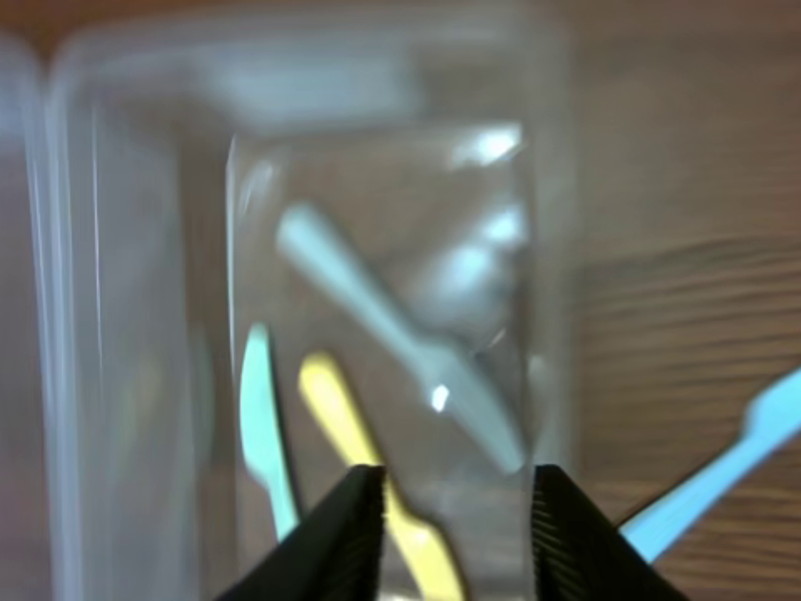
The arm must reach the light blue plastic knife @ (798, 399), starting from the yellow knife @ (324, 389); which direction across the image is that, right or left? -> Right
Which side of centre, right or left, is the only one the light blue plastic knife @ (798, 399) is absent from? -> Left
